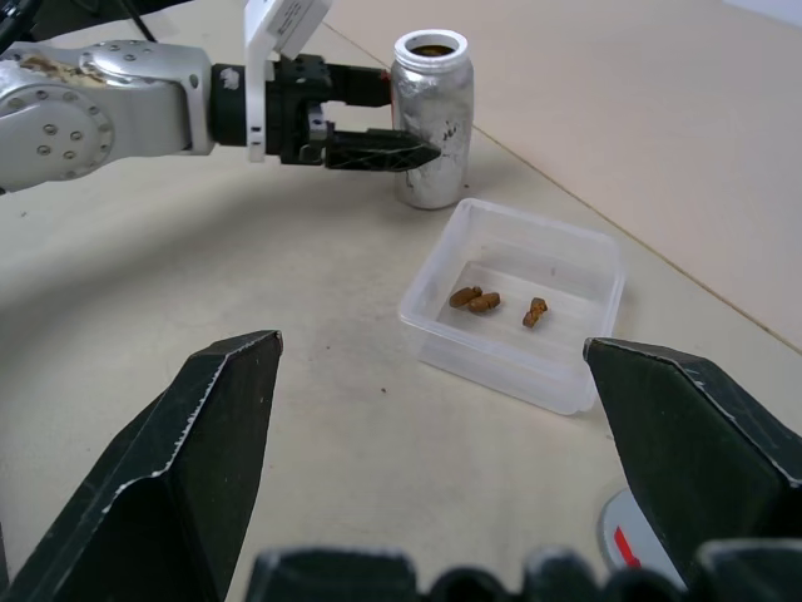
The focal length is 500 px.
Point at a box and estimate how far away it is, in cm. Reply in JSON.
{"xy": [518, 305], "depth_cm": 30.7}
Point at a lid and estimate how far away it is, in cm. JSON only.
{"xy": [622, 539], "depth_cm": 22.0}
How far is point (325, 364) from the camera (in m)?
0.28
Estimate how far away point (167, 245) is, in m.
0.34
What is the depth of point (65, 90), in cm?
24.5
